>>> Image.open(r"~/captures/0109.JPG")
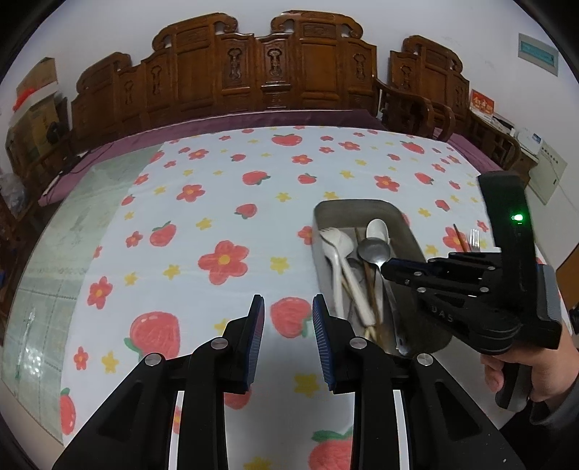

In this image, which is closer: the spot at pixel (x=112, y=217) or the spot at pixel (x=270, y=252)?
spot at pixel (x=270, y=252)
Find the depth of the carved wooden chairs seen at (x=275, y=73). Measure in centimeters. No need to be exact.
95
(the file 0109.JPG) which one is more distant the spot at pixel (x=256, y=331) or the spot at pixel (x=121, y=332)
spot at pixel (x=121, y=332)
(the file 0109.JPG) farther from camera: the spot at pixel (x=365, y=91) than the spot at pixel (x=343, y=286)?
Yep
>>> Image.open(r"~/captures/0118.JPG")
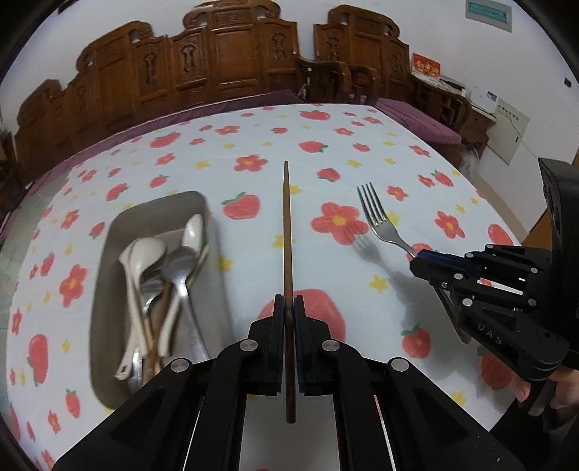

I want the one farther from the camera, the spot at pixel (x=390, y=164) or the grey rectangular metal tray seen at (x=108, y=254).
spot at pixel (x=390, y=164)
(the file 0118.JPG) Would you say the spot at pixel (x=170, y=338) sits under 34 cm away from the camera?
Yep
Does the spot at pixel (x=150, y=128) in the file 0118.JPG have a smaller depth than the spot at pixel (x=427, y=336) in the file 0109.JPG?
Nope
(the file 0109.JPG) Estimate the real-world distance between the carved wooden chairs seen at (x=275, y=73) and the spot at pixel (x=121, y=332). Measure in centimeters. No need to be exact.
130
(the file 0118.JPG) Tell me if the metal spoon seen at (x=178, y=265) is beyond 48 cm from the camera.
Nope
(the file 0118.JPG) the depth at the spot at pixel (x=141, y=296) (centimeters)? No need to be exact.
19
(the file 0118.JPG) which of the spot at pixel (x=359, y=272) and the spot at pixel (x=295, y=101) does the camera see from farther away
spot at pixel (x=295, y=101)
